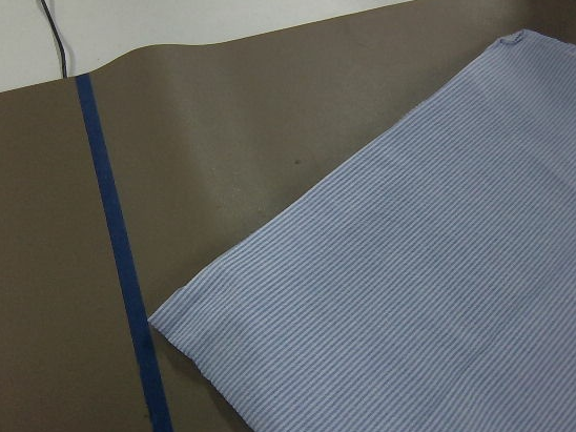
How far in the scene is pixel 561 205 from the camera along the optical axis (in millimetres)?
312

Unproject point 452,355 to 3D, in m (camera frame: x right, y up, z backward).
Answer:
(0.090, -0.077, -0.265)

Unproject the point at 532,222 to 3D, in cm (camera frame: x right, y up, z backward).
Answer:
(15.4, -0.4, -30.5)

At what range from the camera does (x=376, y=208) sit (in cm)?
30.7

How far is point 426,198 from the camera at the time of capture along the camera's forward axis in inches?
12.27

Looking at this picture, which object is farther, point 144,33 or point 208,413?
point 144,33

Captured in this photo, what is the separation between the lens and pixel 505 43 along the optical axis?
37.7 centimetres

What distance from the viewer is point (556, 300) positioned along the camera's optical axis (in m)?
0.282

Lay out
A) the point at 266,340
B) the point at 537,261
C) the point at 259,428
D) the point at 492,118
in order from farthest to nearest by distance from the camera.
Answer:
the point at 492,118
the point at 537,261
the point at 266,340
the point at 259,428

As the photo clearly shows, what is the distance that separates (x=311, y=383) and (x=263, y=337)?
3.6cm

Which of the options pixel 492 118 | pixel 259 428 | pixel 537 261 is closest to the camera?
pixel 259 428

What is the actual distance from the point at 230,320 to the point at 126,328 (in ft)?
0.187

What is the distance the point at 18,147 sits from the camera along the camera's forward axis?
1.052ft

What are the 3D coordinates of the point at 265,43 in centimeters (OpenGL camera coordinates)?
(-1.7, 12.8, -36.8)

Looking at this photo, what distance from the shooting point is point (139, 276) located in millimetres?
283

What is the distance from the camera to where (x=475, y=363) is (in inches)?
10.36

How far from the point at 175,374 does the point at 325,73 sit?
22.9 cm

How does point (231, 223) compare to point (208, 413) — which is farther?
point (231, 223)

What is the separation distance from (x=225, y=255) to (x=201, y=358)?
0.058 m

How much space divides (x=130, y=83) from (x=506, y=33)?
0.942 feet

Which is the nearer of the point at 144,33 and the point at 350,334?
the point at 350,334

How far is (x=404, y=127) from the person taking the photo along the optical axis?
0.336m

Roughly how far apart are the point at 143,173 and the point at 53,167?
5.7 cm
